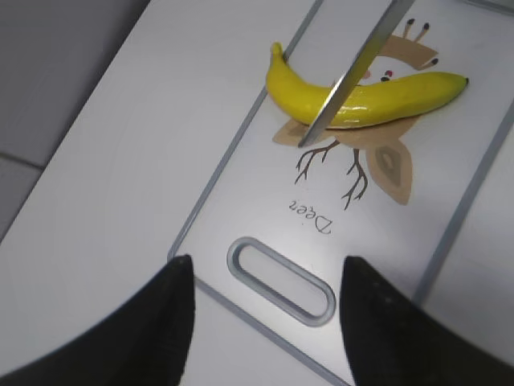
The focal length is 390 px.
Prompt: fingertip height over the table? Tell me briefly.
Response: I'd estimate 24.6 cm.

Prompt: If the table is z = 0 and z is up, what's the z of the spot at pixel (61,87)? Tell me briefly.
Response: Its height is 3.3 cm.

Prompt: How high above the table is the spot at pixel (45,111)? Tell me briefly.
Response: Its height is 3.4 cm.

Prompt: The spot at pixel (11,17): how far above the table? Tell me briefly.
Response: Its height is 11.7 cm.

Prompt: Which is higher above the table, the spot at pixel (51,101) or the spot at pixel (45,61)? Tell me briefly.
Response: It's the spot at pixel (45,61).

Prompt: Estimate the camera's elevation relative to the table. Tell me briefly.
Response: It's 36.5 cm up.

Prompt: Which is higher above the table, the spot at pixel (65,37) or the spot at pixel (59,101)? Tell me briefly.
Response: It's the spot at pixel (65,37).

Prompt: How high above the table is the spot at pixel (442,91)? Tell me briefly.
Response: Its height is 2.8 cm.

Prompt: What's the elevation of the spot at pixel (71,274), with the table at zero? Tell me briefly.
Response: Its height is 0.0 cm.

